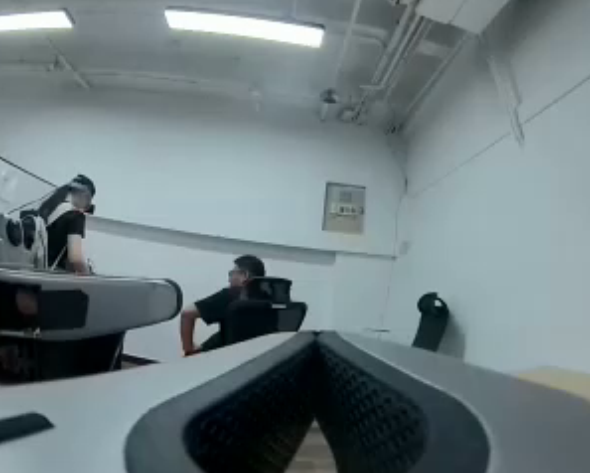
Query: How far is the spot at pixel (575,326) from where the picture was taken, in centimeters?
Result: 107.2
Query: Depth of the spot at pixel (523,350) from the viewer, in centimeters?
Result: 139.6
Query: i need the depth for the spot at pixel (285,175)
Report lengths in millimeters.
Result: 3189
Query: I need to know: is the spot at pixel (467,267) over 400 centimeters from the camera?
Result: No.
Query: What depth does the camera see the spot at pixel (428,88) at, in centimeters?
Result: 250.9
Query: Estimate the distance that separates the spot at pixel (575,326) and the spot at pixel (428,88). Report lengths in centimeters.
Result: 238.9
